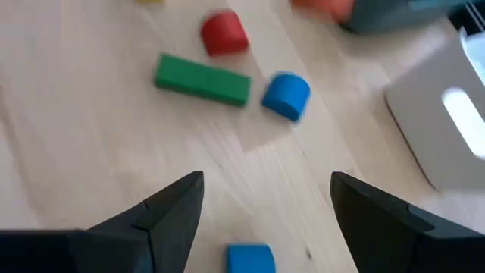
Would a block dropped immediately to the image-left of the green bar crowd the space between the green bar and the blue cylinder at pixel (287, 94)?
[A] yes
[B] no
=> [B] no
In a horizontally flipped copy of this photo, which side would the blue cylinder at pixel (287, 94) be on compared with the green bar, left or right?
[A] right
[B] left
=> [B] left
